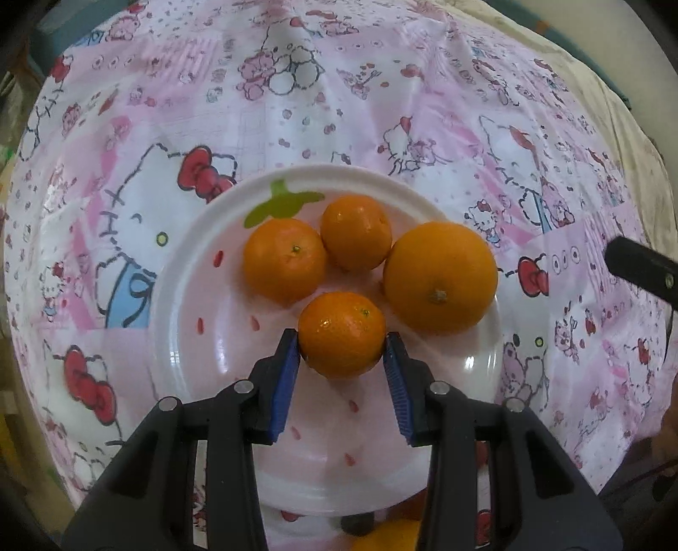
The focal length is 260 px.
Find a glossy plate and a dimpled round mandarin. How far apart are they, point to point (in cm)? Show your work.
Glossy plate: pixel (186, 296), depth ≈ 11.8 cm
Dimpled round mandarin: pixel (341, 333), depth ≈ 10.5 cm
Difference across the image ≈ 8.1 cm
Depth difference = 11.8 - 10.5 = 1.3 cm
Total distance = √(difference across the image² + depth difference²) = √(8.1² + 1.3²) = 8.2 cm
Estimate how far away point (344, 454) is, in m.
0.119
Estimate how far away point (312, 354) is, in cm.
10.7
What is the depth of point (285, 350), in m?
0.100
